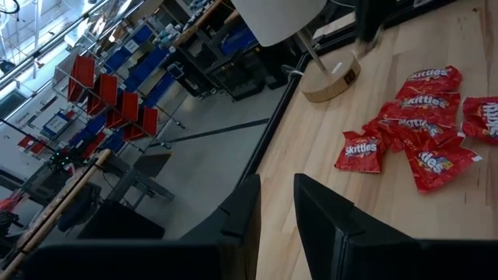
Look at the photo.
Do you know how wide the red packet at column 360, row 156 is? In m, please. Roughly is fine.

0.06 m.

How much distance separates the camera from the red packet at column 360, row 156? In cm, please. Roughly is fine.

39 cm.

